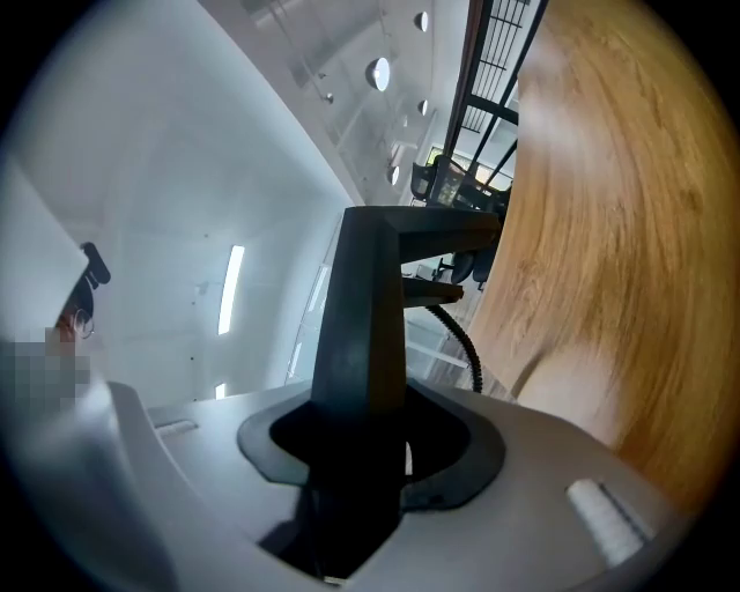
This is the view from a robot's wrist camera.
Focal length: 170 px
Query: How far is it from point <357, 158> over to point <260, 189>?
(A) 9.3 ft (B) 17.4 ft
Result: A
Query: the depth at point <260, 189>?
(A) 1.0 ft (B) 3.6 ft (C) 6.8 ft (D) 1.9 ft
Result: C
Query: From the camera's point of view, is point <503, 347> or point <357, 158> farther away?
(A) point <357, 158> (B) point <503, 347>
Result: A
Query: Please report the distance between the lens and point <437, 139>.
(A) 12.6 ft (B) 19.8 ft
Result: A
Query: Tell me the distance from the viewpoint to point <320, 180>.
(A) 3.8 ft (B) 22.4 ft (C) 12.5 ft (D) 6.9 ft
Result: D
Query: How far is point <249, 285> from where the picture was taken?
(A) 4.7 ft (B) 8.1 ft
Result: B
